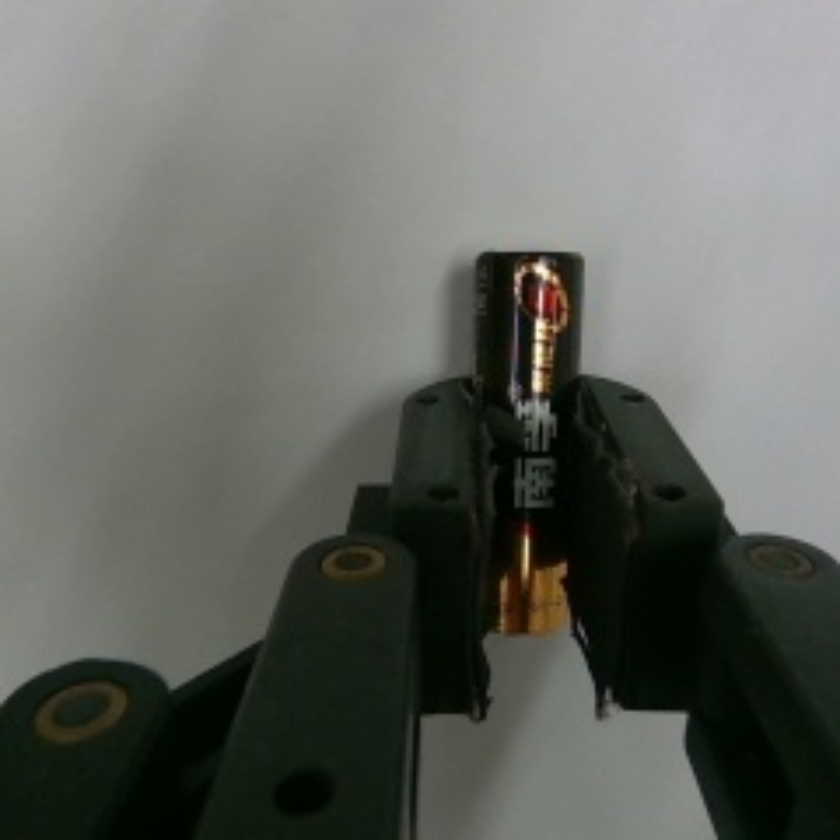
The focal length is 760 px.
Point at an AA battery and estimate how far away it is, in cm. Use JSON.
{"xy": [530, 281], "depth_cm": 8.5}
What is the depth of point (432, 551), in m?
0.072
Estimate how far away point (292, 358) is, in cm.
10.8
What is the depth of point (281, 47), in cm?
10.1
